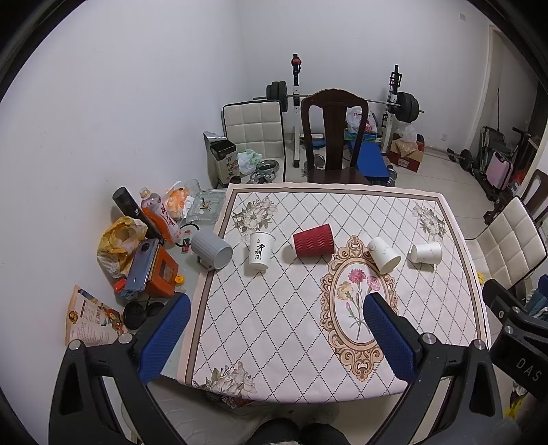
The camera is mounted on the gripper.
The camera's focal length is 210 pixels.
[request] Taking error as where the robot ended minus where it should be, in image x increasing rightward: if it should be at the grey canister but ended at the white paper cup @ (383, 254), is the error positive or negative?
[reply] positive
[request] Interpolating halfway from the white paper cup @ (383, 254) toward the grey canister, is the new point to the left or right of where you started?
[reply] left
